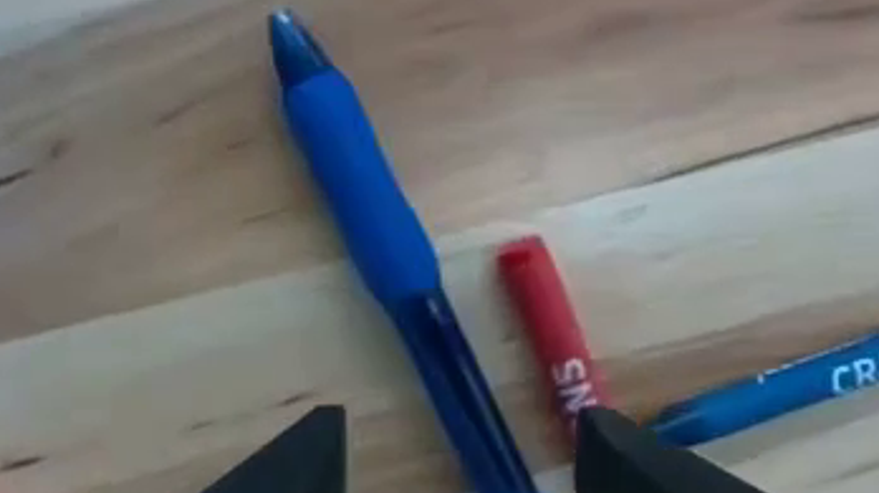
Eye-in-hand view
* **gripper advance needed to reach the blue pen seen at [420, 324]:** 0.024 meters
